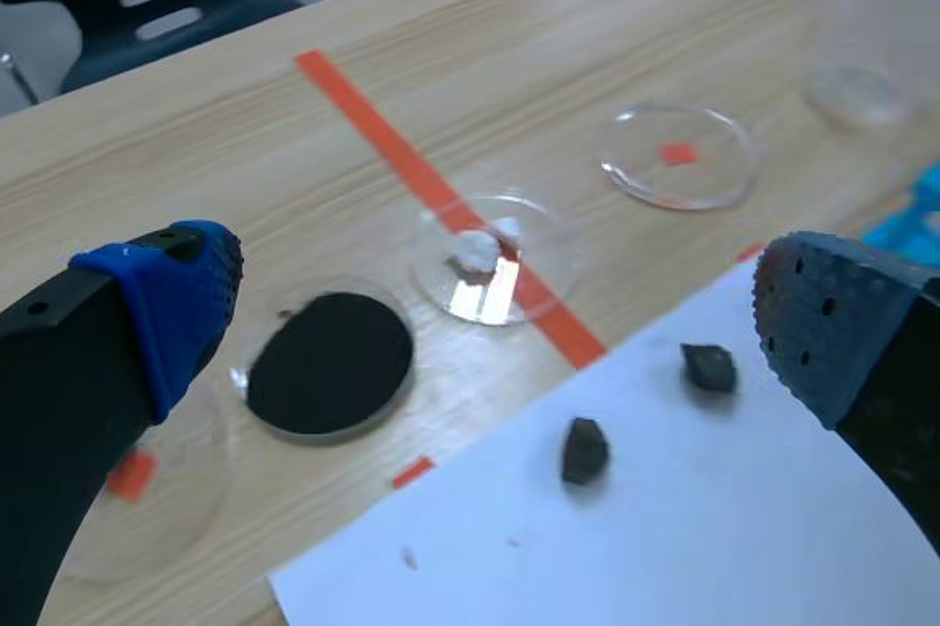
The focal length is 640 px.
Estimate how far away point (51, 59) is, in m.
1.099
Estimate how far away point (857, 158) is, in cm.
39.2
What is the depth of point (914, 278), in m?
0.079
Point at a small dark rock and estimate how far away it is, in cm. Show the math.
Location: (587, 452)
Edge pixels: (580, 485), (593, 420)
Apparent size = sqrt((593 - 580)**2 + (485 - 420)**2) = 66 px
Physical size ~ 2.7 cm
Depth = focal length * physical size / apparent size = 640 * 2.7 / 66 = 26.2 cm
